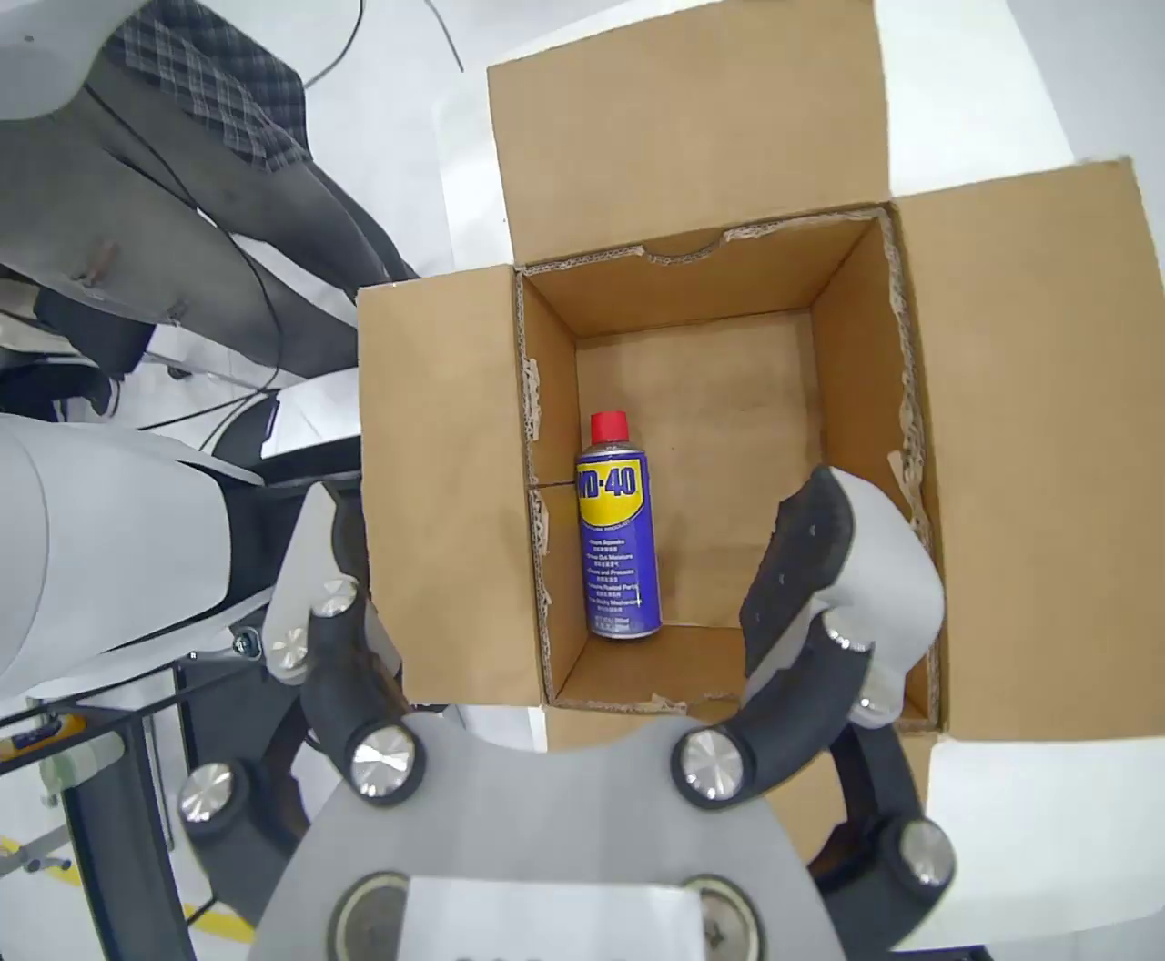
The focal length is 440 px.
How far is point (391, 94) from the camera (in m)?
1.215
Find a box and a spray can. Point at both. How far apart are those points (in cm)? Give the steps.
Box: at (692, 118), depth ≈ 25.1 cm
Spray can: at (620, 537), depth ≈ 36.3 cm
Difference in the image plane ≈ 27.4 cm
Depth difference = 36.3 − 25.1 = 11.2 cm
Straight-line distance = √(difference in the image plane² + depth difference²) = √(27.4² + 11.2²) = 29.6 cm
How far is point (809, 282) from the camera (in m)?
0.330
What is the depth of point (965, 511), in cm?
22.1
